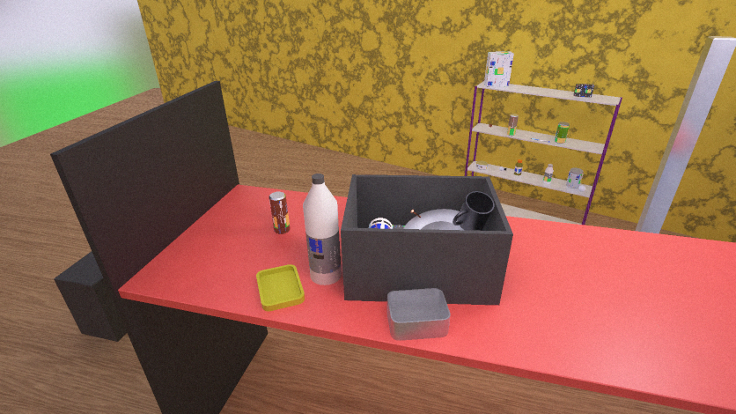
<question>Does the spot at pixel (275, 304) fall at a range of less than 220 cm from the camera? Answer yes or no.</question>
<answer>yes</answer>
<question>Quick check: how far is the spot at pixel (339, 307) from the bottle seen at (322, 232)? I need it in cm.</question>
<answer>19.8 cm</answer>
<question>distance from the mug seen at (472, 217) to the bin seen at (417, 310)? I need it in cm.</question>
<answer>27.6 cm</answer>
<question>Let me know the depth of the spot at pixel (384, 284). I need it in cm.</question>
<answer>107.5 cm</answer>
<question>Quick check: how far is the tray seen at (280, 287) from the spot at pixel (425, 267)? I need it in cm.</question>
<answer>40.3 cm</answer>
